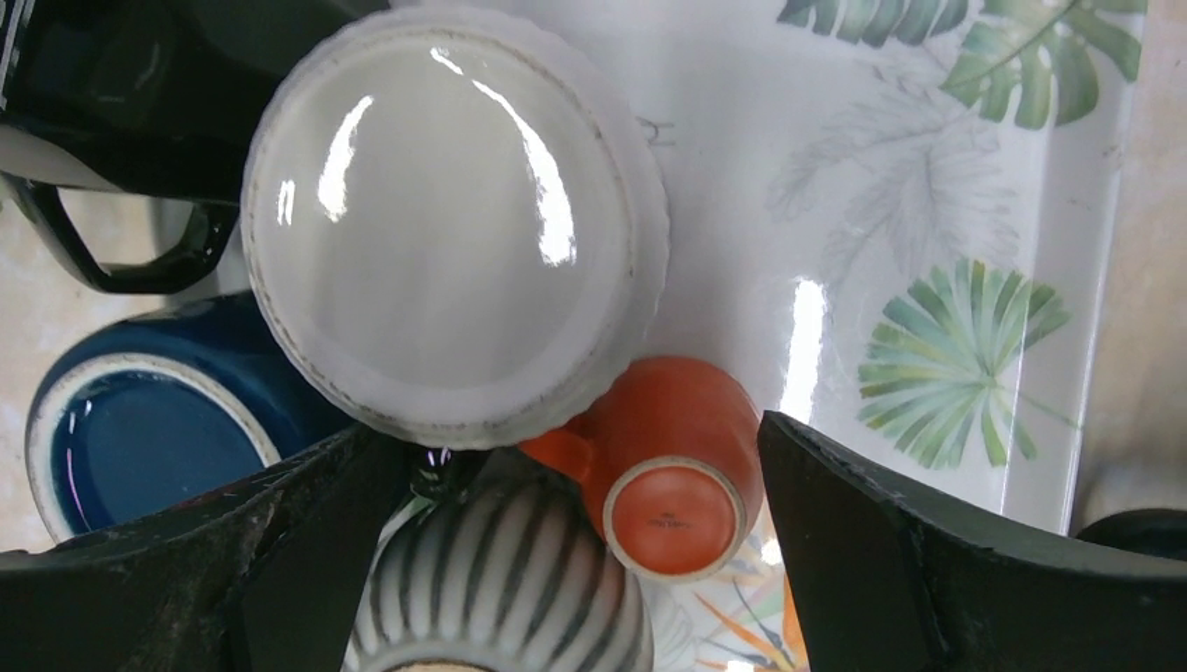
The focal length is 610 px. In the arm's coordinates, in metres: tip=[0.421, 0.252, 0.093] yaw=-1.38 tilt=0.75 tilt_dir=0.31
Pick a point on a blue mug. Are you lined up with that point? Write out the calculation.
Blue mug: at (175, 406)
Going straight down, the gripper lands at: (595, 388)
Gap right in the image ~ -0.090 m
Gap up in the image ~ 0.006 m (measured parallel to the ground, though from here the point appears below the landing spot)
Image right, in the arm's axes = (cos(yaw), sin(yaw)) = (cos(-1.38), sin(-1.38)) = (0.190, -0.982)
Image up, in the arm's axes = (-sin(yaw), cos(yaw)) = (0.982, 0.190)
Move = gap right * image right + gap up * image up = -0.090 * (0.190, -0.982) + 0.006 * (0.982, 0.190) = (-0.011, 0.090) m
Target = tip + move = (0.421, 0.252) + (-0.011, 0.090) = (0.410, 0.342) m
Length of the move = sqrt((-0.011)**2 + 0.090**2) = 0.091 m
Lined up (within 0.02 m)? 0.091 >= 0.02, so no
